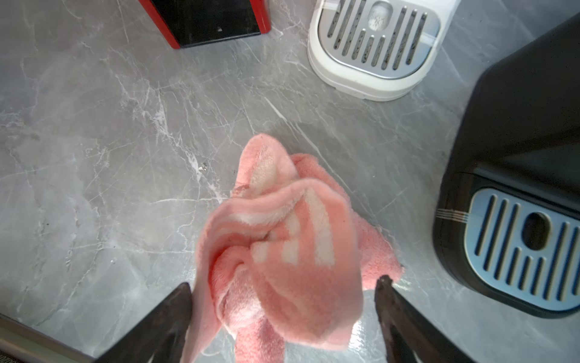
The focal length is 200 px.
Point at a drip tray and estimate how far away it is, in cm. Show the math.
Pixel: (377, 35)
Edges: (320, 16), (429, 51)
Apparent span = √((429 - 320)² + (51 - 16)²) = 114 px
Physical span ≈ 10.3 cm
Distance from the camera = focal length · physical span / apparent span = 200 · 10.3 / 114 = 18.1 cm
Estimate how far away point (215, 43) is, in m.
0.219
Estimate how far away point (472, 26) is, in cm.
20.4
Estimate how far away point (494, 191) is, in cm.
17.0
